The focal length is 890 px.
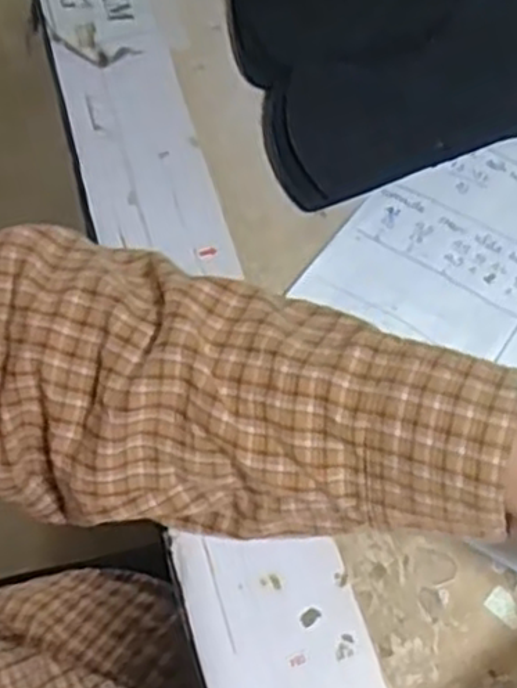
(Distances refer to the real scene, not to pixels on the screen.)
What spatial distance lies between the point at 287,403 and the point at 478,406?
0.204 ft

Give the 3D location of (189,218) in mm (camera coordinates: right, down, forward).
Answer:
(-31, -58, 411)

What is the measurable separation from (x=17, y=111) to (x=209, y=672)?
1487 mm

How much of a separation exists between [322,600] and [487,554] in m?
0.064

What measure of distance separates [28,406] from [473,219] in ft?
0.685

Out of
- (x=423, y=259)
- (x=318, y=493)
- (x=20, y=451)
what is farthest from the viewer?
(x=423, y=259)

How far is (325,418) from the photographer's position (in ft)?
0.933

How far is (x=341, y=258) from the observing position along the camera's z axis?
0.391 metres

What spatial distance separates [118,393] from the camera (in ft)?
1.000

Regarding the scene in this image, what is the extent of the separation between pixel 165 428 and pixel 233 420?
2.7cm

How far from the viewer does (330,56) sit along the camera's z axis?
43.1 centimetres

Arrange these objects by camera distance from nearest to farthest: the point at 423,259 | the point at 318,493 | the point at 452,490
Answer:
the point at 452,490, the point at 318,493, the point at 423,259

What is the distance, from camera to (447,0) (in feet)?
1.435

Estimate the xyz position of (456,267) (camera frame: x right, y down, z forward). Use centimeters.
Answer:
(8.9, -3.4, 38.8)

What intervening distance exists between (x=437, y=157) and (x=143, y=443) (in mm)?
199

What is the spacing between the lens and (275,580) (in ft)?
1.098

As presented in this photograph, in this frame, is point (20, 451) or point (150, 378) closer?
point (150, 378)

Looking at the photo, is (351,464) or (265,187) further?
(265,187)

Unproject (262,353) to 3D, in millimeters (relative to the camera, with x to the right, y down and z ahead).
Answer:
(2, 3, 298)

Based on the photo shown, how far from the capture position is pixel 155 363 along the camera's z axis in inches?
11.84

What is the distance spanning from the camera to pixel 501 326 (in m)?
0.372

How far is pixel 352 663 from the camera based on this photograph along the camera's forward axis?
0.317 m

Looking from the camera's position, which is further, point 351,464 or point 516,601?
point 516,601
